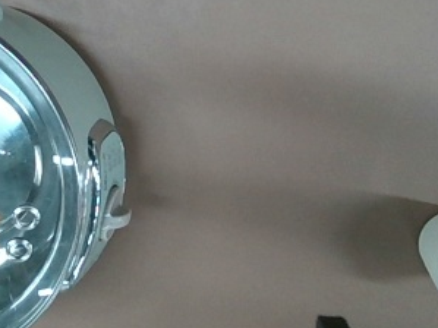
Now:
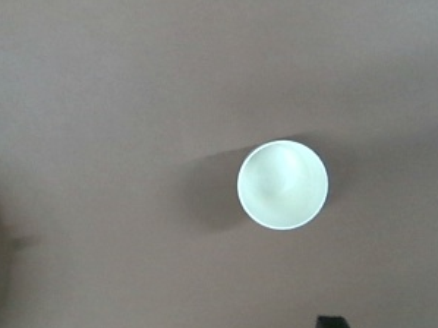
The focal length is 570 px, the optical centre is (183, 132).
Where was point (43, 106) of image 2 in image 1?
[242, 63]
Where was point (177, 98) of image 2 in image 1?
[393, 120]
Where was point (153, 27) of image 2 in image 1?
[406, 29]
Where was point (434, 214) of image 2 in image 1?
out of view
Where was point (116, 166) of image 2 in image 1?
[291, 163]
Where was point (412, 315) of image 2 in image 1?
out of view
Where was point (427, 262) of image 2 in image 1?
out of view
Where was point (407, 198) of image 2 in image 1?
out of view
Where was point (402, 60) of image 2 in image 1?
out of view
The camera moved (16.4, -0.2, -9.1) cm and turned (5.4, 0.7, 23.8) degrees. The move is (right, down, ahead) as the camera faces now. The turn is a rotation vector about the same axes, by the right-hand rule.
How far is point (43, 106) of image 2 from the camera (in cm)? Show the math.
In image 1: (242, 63)
Lens distortion: small
With the camera's turn undone = (242, 63) rotated by (-5.4, -0.7, -23.8) degrees = (213, 99)
Shift in x = 213 - 43 = 170 px
Pixels from centre = 213 - 183 = 30 px
Depth = (focal length * move right - pixels from centre * move ahead) / shift = (570 * 16.4 - 30 * (-9.1)) / 170 = (9348 - (-273)) / 170 = 9621 / 170 = 56.6 cm
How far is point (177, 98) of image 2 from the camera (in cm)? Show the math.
In image 1: (393, 120)
Lens distortion: small
With the camera's turn undone = (393, 120) rotated by (-5.4, -0.7, -23.8) degrees = (373, 90)
Shift in x = 373 - 177 = 196 px
Pixels from centre = 373 - 183 = 190 px
Depth = (focal length * move right - pixels from centre * move ahead) / shift = (570 * 16.4 - 190 * (-9.1)) / 196 = (9348 - (-1729)) / 196 = 11077 / 196 = 56.5 cm
